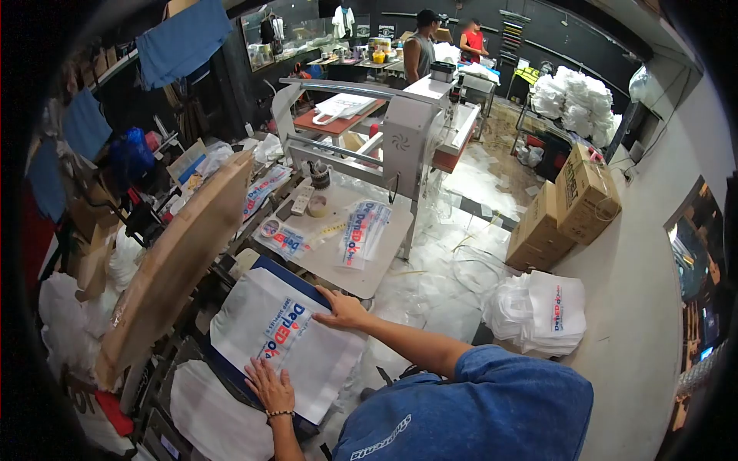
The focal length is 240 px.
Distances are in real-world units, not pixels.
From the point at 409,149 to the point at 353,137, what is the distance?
1039 millimetres

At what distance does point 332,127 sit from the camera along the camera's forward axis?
48.70 inches

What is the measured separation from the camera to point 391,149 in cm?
90.1

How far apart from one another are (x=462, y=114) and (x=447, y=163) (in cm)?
37.0

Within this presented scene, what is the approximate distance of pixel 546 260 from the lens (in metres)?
1.307

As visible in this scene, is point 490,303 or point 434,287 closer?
point 490,303

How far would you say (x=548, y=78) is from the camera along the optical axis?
64.31 inches

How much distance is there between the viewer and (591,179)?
0.815m

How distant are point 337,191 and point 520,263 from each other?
1344 mm

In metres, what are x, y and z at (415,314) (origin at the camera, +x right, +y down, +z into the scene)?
(0.205, 0.518, 1.398)

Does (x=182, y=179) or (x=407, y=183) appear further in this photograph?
(x=182, y=179)

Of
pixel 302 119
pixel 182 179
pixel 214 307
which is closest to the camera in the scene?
pixel 214 307

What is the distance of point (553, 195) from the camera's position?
122.7 centimetres

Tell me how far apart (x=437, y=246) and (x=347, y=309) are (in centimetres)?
121.6

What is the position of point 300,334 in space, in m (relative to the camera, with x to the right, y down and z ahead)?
(-0.208, 0.263, 0.539)

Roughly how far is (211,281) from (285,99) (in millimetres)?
965

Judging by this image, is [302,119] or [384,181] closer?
[384,181]

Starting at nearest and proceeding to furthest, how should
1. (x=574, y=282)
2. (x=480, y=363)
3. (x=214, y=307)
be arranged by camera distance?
(x=480, y=363)
(x=214, y=307)
(x=574, y=282)

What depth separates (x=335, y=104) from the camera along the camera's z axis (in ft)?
4.469

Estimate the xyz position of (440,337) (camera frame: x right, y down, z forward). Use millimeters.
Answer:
(109, 199, 402)

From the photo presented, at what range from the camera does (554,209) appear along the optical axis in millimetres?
1149

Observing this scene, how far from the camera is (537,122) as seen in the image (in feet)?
8.721

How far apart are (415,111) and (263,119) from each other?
2.431 metres
